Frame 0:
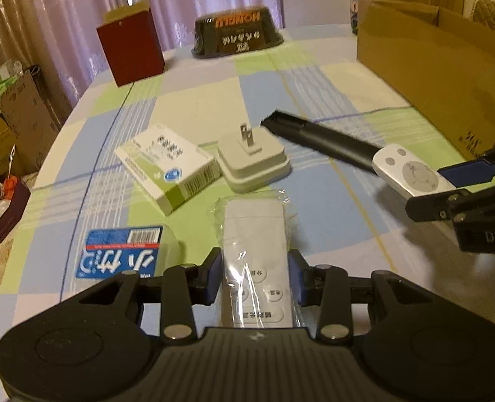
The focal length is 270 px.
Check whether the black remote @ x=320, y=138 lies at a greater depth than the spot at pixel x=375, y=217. yes
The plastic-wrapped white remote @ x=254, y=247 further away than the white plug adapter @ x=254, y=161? no
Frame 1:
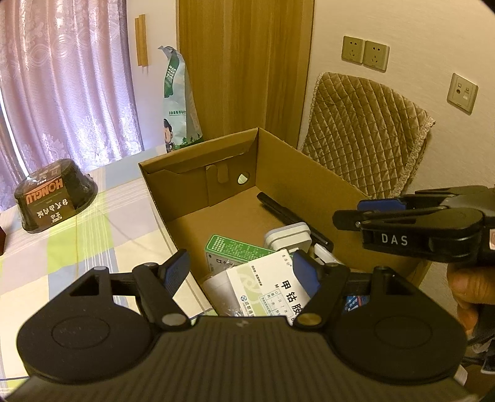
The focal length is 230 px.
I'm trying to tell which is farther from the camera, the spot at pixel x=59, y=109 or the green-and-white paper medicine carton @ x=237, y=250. The spot at pixel x=59, y=109 is deeper.
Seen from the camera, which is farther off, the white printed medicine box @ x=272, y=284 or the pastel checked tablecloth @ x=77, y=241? Probably the pastel checked tablecloth.
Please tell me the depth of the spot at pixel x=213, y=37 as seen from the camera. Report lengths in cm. Approximately 50.3 centimeters.
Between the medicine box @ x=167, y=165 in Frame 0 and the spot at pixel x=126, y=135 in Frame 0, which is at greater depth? The spot at pixel x=126, y=135 in Frame 0, I'd say.
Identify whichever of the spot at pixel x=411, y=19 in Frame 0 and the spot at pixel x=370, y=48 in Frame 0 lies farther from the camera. The spot at pixel x=370, y=48 in Frame 0 is further.
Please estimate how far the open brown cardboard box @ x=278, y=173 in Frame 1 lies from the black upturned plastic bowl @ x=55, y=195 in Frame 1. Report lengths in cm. That's roughly 43.5 centimeters.
